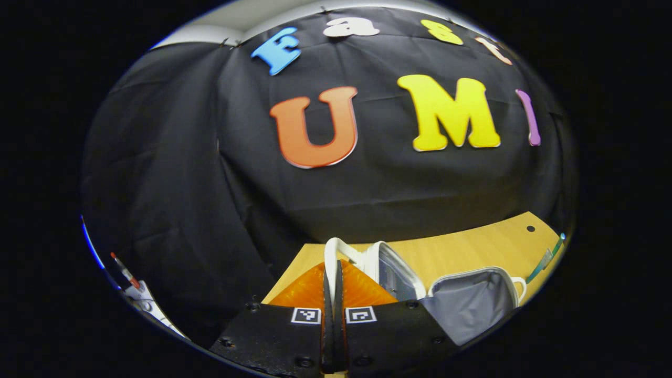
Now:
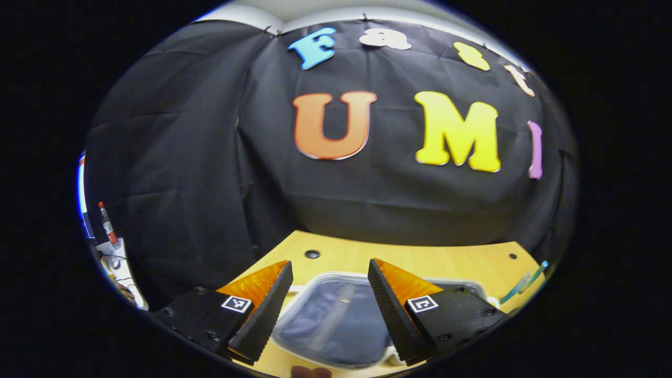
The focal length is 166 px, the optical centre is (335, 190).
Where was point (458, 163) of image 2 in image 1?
[458, 144]
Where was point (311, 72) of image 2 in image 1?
[281, 77]
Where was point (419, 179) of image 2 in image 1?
[421, 169]
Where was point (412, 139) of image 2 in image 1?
[406, 128]
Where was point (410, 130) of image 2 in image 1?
[401, 119]
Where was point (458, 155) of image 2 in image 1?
[456, 135]
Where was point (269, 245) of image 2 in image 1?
[283, 262]
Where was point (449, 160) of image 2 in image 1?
[449, 143]
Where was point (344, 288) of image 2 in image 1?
hidden
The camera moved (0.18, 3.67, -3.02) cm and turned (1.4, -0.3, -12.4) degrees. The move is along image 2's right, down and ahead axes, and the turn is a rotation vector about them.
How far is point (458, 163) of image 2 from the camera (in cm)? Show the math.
Same point in image 1: (458, 144)
Lens distortion: too large to triangulate
Estimated depth: about 42.0 cm
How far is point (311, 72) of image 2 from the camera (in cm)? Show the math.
Same point in image 1: (281, 77)
Lens distortion: too large to triangulate
Estimated depth: about 46.0 cm
